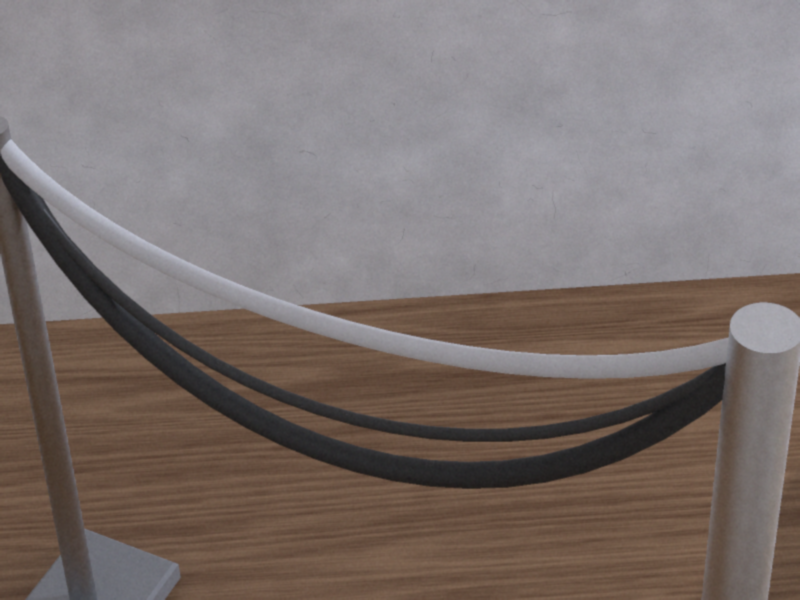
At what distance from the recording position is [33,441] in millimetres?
1260

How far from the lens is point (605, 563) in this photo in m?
1.18

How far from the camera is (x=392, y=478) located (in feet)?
3.14

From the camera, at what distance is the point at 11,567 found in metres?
1.19

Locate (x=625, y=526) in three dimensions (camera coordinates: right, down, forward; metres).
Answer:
(0.122, 0.123, 1.202)

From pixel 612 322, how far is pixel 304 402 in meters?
0.40

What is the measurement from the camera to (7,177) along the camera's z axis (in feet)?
3.11

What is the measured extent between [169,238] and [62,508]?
448mm

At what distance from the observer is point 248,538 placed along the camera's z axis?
1203mm

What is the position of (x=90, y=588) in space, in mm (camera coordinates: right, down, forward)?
(-159, 148, 1139)

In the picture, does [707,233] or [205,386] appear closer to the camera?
[205,386]

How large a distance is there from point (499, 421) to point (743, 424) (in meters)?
0.44

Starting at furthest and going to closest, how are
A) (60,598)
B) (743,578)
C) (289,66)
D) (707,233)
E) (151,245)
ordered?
(707,233), (289,66), (60,598), (151,245), (743,578)

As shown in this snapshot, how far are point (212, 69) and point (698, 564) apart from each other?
1.536 ft

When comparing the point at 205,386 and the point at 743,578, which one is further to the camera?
the point at 205,386

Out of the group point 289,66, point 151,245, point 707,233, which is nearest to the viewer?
point 151,245

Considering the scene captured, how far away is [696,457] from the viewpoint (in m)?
1.24

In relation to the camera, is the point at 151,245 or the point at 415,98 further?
the point at 415,98

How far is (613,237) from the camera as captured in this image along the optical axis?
5.063 ft

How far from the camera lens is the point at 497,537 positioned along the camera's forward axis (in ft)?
3.93

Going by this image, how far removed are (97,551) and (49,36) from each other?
0.38m

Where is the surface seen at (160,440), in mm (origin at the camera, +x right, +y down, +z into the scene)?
(-136, 80, 1258)

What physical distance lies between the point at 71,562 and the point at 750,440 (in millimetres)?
423
